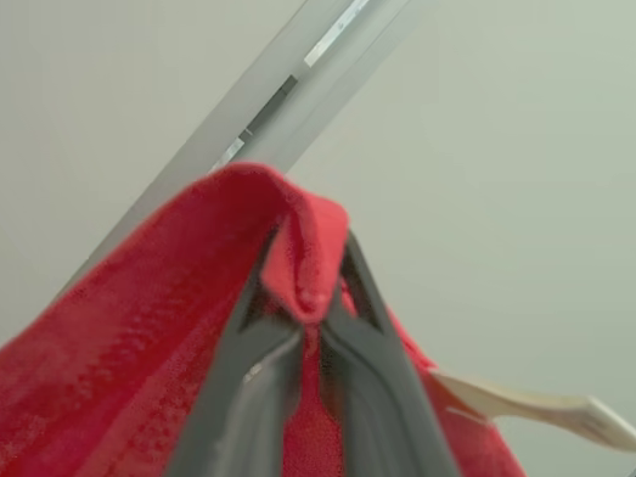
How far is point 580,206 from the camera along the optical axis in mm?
669

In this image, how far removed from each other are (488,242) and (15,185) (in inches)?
17.44

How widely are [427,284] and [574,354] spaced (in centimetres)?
31.8

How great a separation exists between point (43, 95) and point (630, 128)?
1.963 feet

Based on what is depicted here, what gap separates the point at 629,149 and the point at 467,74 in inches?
10.85

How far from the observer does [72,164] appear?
37.0 cm

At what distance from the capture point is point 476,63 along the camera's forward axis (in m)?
0.511

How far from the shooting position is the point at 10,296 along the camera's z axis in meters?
0.385

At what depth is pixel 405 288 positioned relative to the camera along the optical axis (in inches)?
22.80

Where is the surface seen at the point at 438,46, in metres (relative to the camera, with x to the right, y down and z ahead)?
(0.098, -0.157, 0.484)

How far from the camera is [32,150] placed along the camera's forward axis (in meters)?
0.354

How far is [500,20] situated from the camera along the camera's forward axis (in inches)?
19.83

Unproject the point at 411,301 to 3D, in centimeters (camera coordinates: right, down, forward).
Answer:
(9.1, 6.0, 59.0)

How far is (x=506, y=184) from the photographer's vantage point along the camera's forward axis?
1.942 ft

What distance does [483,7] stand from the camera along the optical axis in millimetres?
490

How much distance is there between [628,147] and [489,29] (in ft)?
0.898

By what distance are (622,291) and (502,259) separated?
257 millimetres

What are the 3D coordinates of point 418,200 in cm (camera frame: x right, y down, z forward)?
(9.0, -3.5, 54.1)
